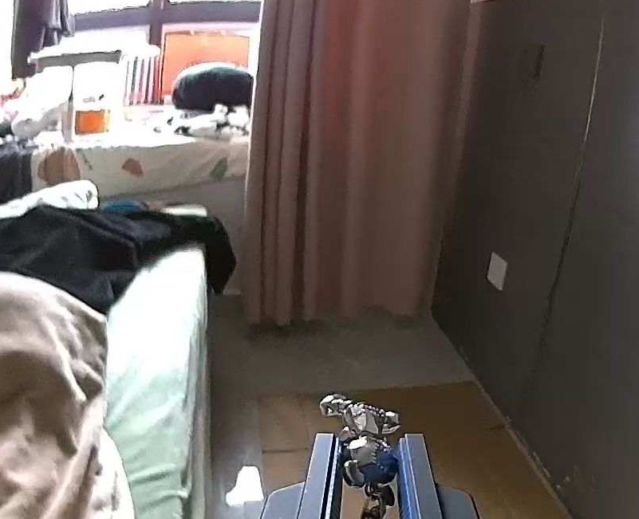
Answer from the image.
Tell me by how much the spot at (196,434) is farther from the camera than the spot at (36,503).
=> 35.3 centimetres
Tell me by how much the spot at (581,470) is farther from the camera than the spot at (100,408).
=> 34.0 centimetres
Not the pixel distance, the real one: how far is the spot at (100,408) from the spot at (488,340)?
=> 113.8 centimetres
How far is the spot at (488,340) from where the picture was taken?
=> 138.6 centimetres
How far back from the lens is the spot at (521,277)?
=> 122.3 centimetres
Tell me if the spot at (420,397) is nearer to the camera than 70 centimetres. Answer yes or no.
=> no
